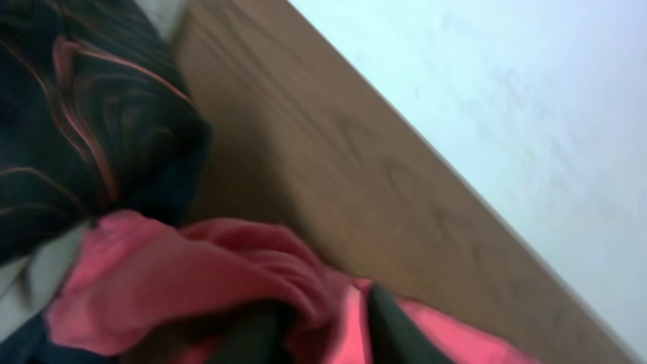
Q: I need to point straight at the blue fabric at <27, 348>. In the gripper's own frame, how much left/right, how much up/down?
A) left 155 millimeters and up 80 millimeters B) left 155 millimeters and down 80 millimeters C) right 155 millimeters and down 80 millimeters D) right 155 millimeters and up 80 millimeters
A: B
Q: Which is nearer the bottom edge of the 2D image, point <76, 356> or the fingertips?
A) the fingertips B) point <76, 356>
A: B
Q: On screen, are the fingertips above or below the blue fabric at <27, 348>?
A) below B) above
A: B
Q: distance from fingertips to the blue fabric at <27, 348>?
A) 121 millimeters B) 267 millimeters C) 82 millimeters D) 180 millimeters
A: D
